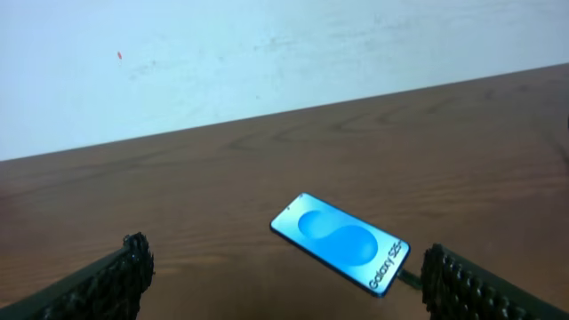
(1) Guess how far the phone is from the lens. Use mm.
Solution: 321 millimetres
